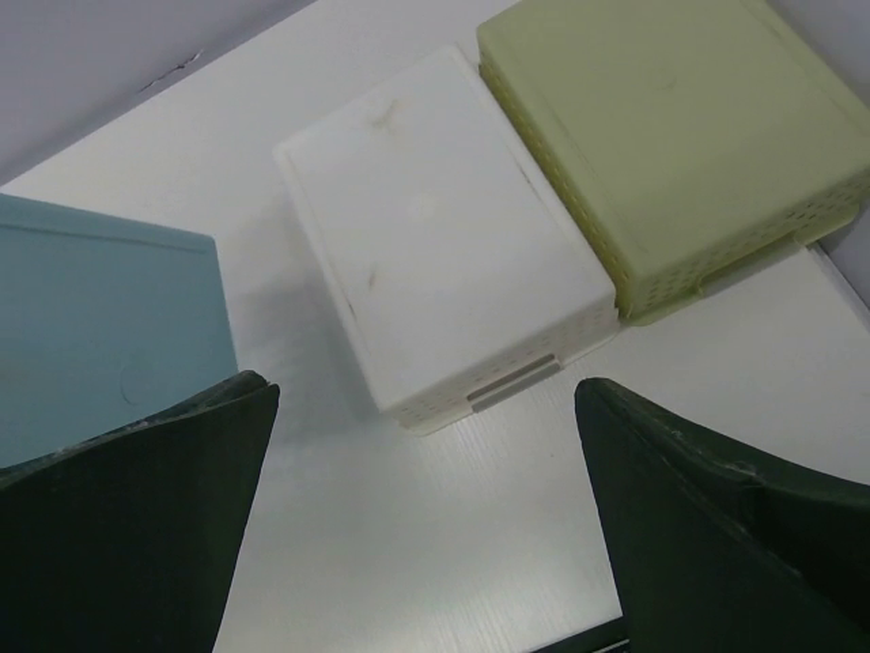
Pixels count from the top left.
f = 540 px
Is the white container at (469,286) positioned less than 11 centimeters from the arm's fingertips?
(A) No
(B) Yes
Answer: A
